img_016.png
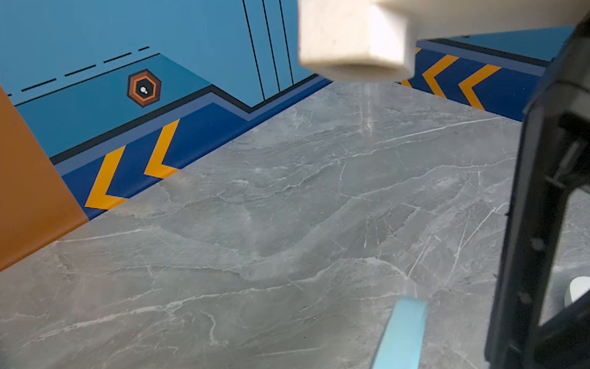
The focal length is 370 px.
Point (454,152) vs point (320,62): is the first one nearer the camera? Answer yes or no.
No
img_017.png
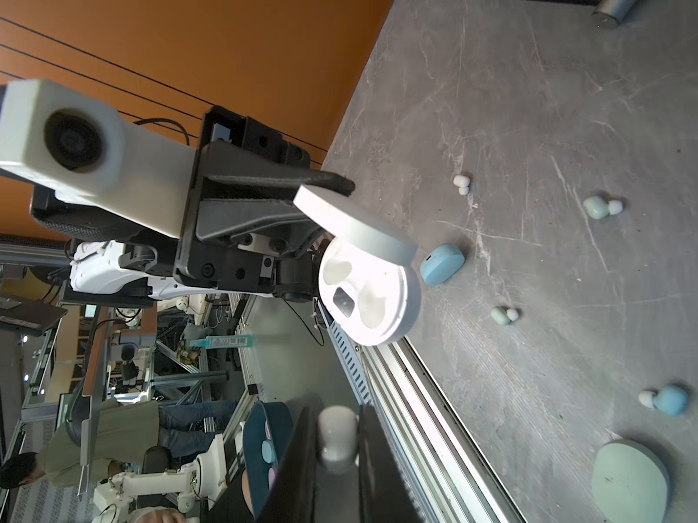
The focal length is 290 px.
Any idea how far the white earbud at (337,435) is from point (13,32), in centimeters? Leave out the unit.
71.5
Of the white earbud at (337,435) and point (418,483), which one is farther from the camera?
point (418,483)
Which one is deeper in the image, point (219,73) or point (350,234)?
point (219,73)
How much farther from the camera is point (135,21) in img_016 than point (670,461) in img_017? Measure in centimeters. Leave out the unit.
28.7
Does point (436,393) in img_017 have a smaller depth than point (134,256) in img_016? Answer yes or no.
Yes
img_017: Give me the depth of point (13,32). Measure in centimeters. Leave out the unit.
41.8
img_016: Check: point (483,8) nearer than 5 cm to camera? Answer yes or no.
No
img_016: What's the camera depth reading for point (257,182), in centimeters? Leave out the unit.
54.7
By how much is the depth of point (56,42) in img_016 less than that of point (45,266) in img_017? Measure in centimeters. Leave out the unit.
15.1
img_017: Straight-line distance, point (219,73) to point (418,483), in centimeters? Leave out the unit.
72.9
